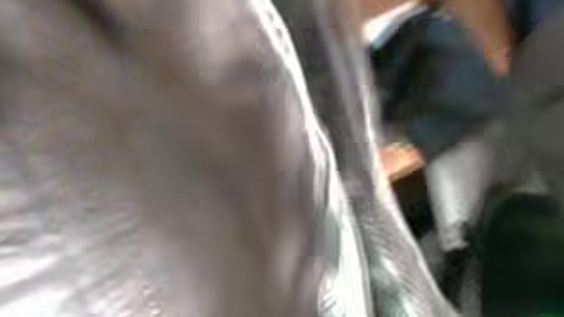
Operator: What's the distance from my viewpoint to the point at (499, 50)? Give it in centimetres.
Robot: 38.0 cm
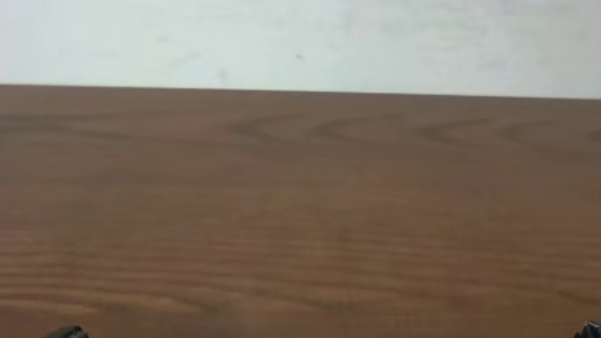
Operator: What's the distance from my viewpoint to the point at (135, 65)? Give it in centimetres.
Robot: 57.1 cm
